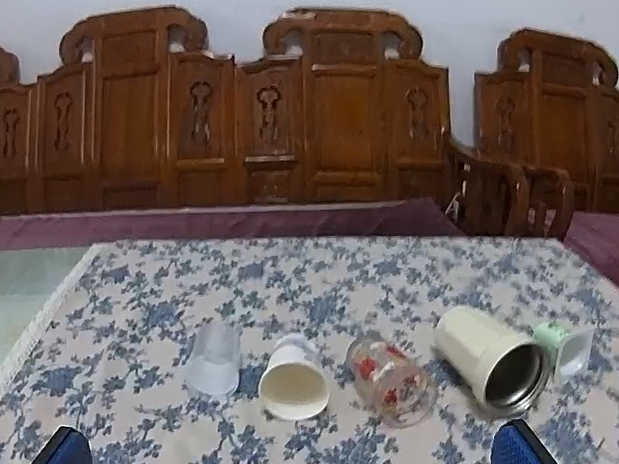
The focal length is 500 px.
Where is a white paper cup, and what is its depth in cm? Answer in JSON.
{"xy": [291, 389], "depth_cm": 49.8}
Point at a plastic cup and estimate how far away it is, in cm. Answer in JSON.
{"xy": [214, 353], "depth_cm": 55.9}
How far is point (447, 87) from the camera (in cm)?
152.5
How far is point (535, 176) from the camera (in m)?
1.132
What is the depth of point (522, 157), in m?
1.577
